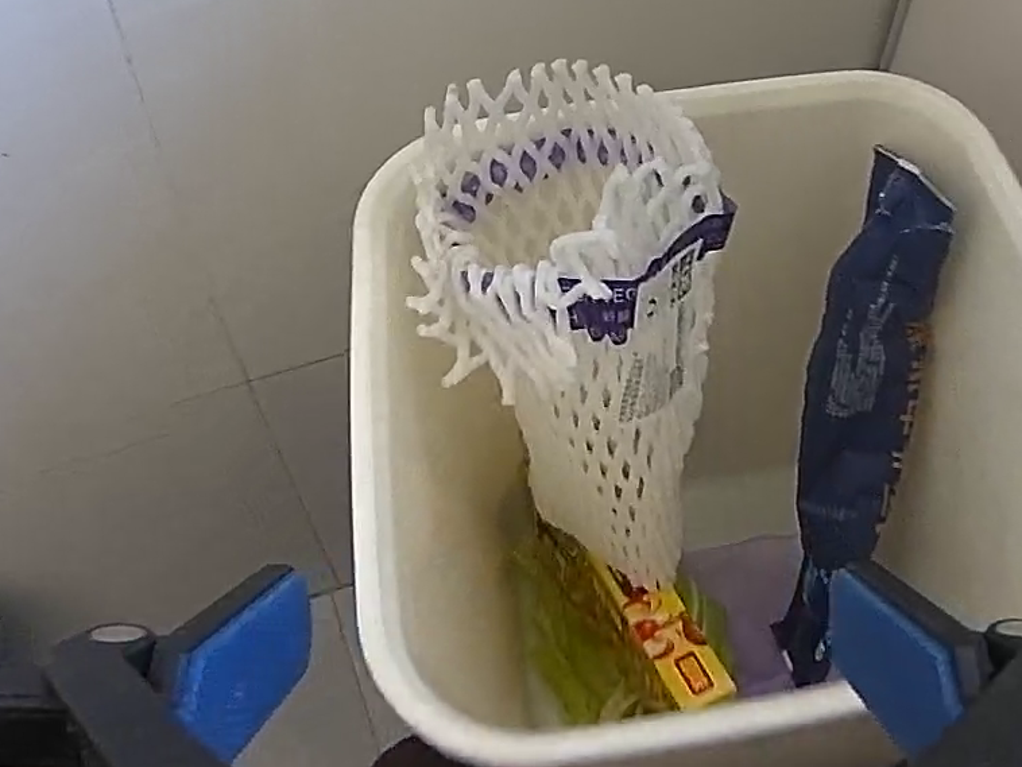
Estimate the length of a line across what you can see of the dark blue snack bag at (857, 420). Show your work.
True span ≈ 3.9 cm
Endpoints: (803, 409), (910, 432)
Apparent span = √((910 − 803)² + (432 − 409)²) = 109 px
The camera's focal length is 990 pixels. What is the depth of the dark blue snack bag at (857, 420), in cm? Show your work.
Distance from the camera = focal length × true span / apparent span = 990 × 3.9 / 109 = 35.4 cm
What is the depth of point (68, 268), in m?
0.331
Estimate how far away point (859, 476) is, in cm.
34.3
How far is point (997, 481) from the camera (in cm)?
29.0
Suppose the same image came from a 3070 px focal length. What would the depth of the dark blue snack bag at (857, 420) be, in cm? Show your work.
Distance from the camera = focal length × true span / apparent span = 3070 × 3.9 / 109 = 109.8 cm
